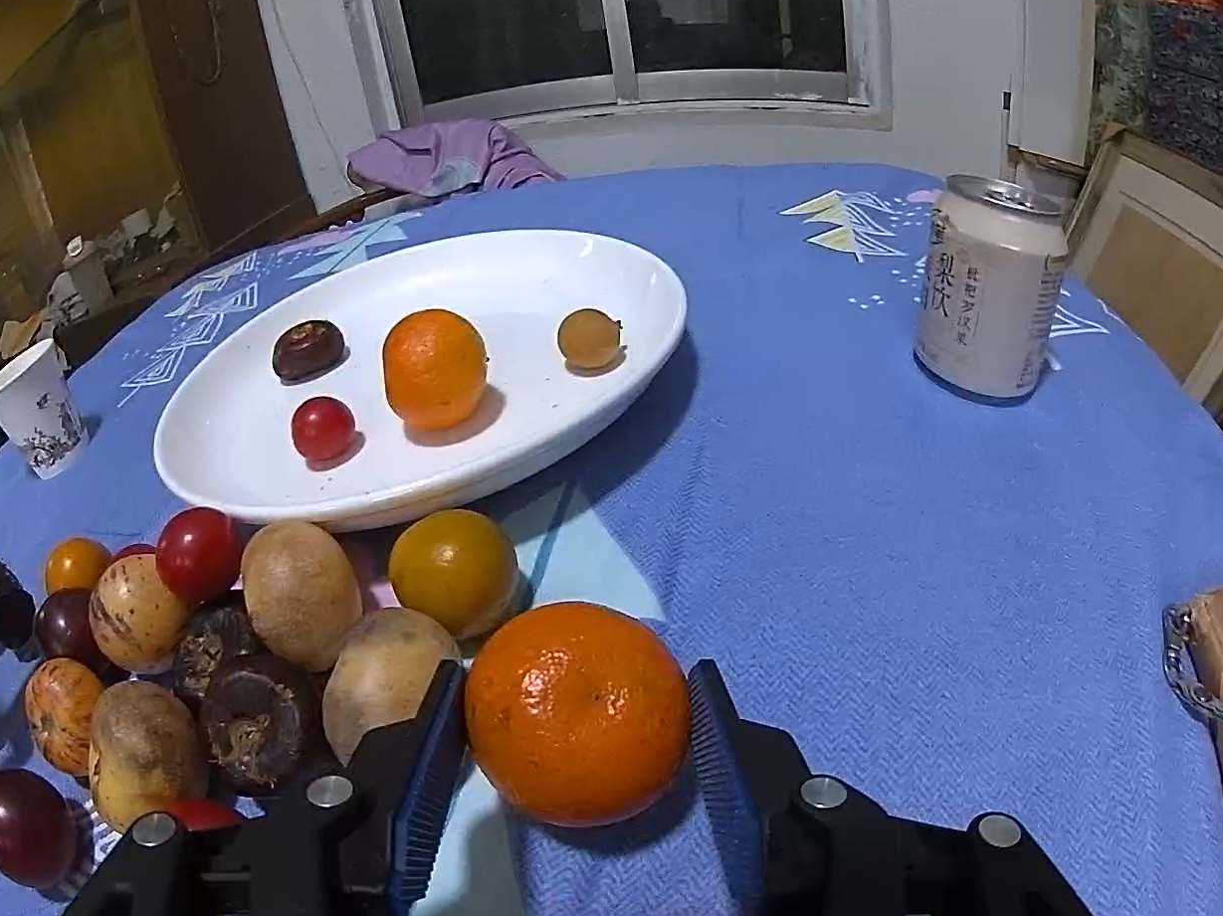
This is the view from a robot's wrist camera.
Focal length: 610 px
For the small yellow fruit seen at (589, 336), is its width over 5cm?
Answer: Nope
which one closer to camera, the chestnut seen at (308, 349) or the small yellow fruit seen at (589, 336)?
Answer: The small yellow fruit
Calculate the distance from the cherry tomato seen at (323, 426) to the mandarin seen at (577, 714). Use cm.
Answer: 17.5cm
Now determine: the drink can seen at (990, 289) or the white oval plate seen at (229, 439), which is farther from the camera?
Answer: The white oval plate
